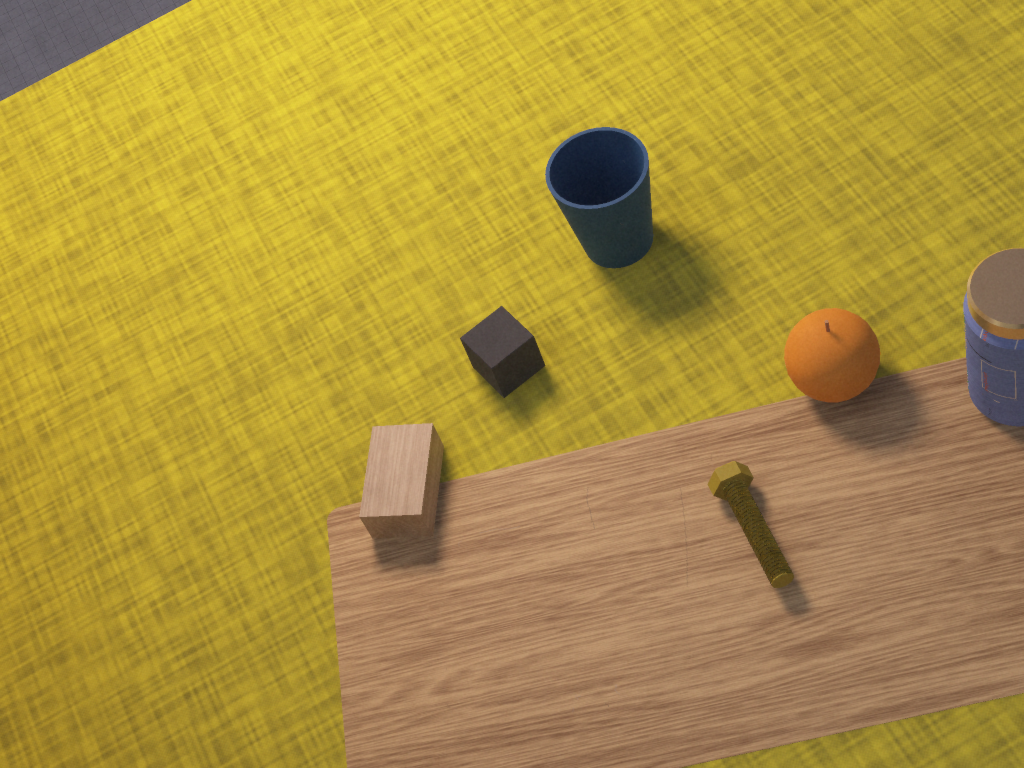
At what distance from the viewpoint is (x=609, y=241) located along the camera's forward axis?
1.30m

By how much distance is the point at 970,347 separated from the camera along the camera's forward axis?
1144mm

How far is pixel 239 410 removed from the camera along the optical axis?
134.2 cm

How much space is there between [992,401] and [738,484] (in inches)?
6.62

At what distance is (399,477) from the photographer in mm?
1240

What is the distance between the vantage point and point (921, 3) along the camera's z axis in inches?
55.29

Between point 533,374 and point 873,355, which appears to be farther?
point 533,374

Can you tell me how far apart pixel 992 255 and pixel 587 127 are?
0.39 m

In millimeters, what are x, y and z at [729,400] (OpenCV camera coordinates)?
(147, 11, 1248)

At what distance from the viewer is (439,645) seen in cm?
119.7

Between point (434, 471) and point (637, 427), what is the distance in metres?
0.14

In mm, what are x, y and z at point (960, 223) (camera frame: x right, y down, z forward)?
(312, -112, 1284)

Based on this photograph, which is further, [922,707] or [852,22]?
[852,22]

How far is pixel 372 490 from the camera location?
123.9cm

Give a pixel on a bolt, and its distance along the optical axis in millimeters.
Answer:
(751, 520), 1171 millimeters

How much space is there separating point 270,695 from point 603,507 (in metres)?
0.25

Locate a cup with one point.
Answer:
(601, 180)

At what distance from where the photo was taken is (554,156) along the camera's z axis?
4.246ft

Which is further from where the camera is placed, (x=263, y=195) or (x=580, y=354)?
(x=263, y=195)
